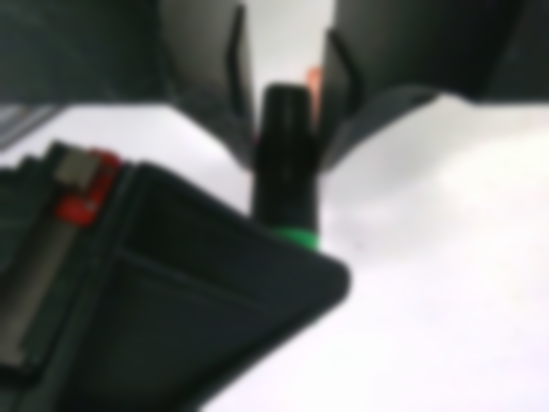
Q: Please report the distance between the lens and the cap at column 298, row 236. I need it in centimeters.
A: approximately 12.0 cm
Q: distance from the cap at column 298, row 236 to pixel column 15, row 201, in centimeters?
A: approximately 8.2 cm
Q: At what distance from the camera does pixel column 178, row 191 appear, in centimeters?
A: approximately 9.0 cm
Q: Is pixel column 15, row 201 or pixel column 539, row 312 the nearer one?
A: pixel column 15, row 201
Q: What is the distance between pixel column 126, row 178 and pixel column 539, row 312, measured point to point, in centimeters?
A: approximately 29.5 cm
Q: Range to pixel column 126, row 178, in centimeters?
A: approximately 8.7 cm
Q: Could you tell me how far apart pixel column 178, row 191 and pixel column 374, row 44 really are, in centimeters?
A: approximately 5.9 cm
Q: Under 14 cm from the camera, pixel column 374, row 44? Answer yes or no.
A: yes
